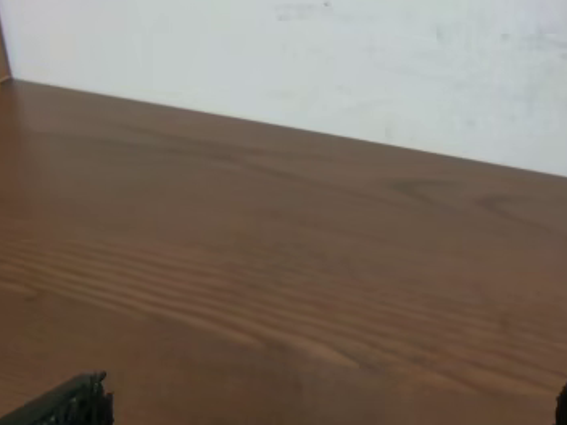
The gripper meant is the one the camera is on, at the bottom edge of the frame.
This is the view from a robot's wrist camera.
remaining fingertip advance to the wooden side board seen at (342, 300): 24.1 cm
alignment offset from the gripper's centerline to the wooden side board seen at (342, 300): Right 0.4 cm / down 14.3 cm
